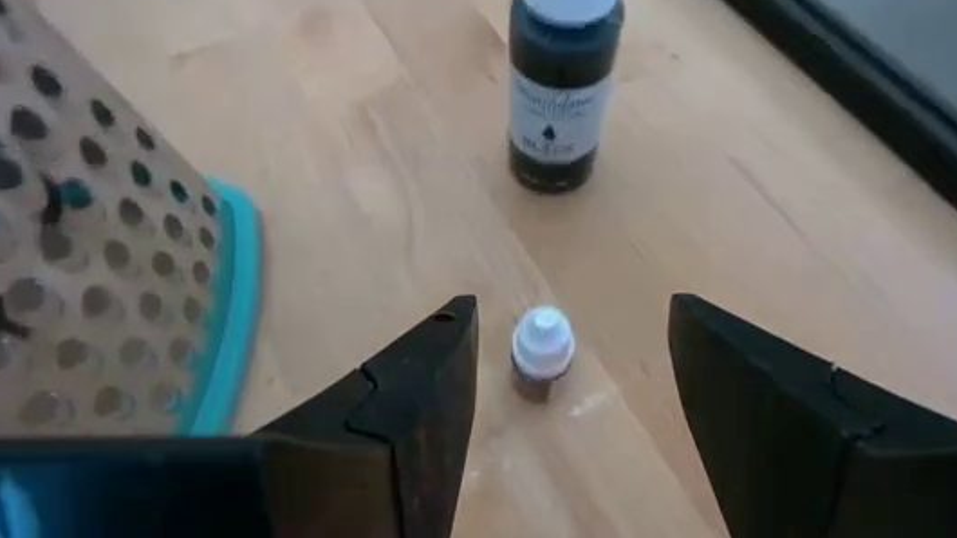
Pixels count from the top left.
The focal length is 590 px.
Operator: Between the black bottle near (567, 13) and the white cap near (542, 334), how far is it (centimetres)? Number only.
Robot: 8.7
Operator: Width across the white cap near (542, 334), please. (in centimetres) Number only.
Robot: 1.7
